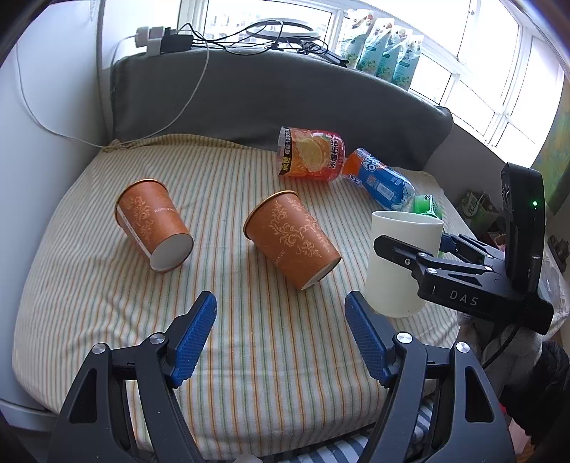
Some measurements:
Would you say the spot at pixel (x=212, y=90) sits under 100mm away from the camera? no
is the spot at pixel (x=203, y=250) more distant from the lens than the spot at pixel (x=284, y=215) yes
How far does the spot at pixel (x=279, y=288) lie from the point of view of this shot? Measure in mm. 217mm
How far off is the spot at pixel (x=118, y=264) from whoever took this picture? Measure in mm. 193mm
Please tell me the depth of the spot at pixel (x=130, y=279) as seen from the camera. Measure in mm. 186mm
